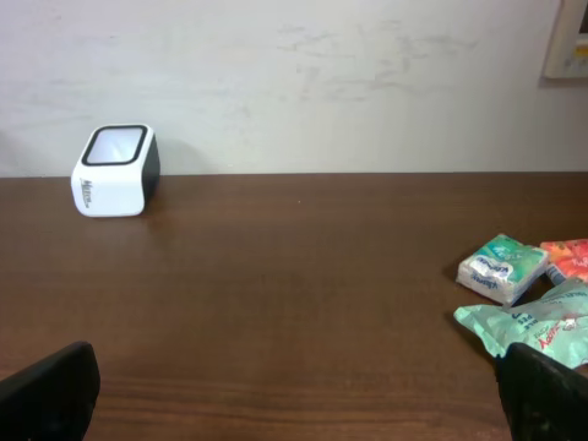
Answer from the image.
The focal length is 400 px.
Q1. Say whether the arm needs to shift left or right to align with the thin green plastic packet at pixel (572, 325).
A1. right

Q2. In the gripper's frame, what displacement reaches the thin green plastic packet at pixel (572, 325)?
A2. right 206mm, down 121mm and forward 162mm

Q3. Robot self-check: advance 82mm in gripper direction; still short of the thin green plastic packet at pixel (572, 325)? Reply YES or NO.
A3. YES

